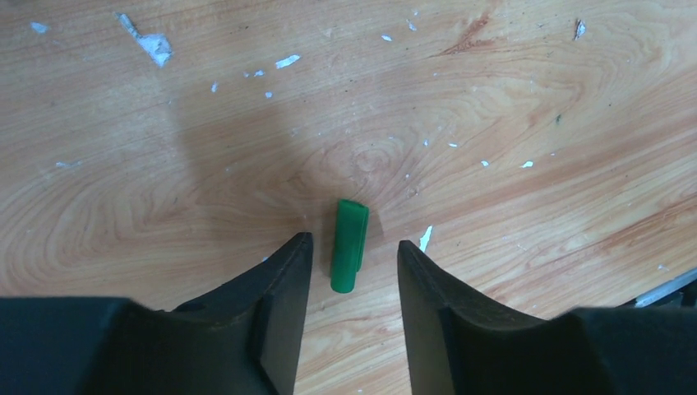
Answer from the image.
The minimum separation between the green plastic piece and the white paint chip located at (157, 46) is 3.1 inches.
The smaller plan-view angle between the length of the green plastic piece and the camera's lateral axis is 84°.
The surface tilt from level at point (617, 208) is 0°.
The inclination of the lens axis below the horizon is 62°.
